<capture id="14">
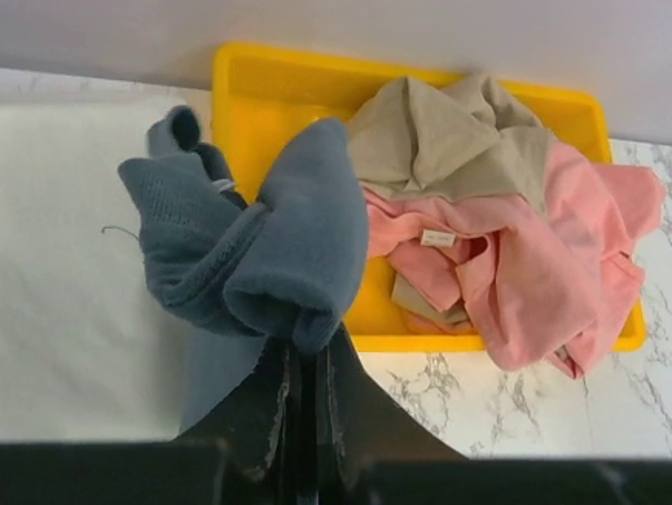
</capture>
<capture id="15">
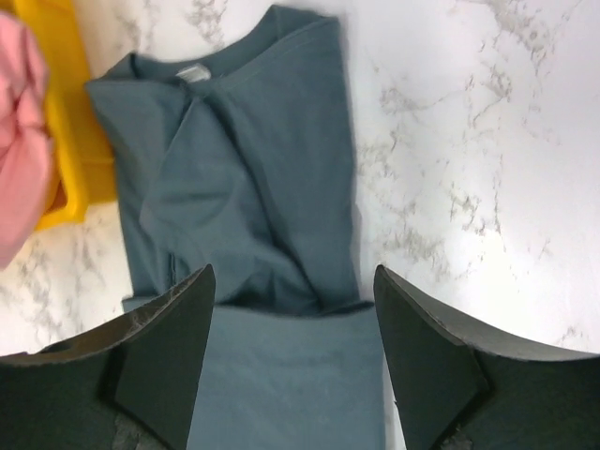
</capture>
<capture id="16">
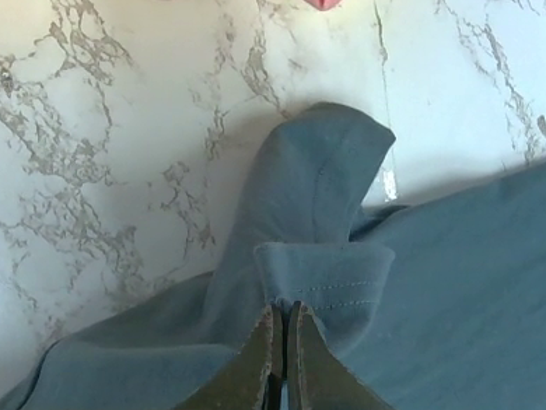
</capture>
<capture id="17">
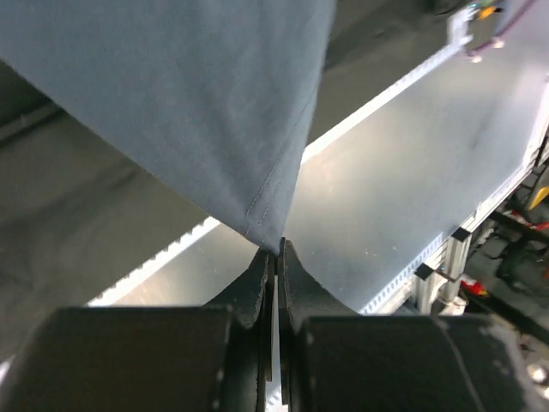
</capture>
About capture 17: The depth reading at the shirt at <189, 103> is 21.3 centimeters.
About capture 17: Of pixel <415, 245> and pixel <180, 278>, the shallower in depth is pixel <180, 278>.
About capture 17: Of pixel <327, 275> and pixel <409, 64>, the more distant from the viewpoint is pixel <327, 275>.
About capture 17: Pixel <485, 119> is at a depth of 50.2 centimeters.
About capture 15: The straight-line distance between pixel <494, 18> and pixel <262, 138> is 17.6 centimeters.
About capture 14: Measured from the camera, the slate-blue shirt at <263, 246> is 12.9 centimeters away.
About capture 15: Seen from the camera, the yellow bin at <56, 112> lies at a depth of 29.8 centimeters.
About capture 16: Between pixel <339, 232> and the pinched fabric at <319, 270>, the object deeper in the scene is pixel <339, 232>.
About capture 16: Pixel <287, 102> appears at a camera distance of 27.9 centimeters.
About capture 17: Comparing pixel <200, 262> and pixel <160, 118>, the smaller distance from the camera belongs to pixel <160, 118>.
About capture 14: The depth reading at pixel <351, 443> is 7.5 centimeters.
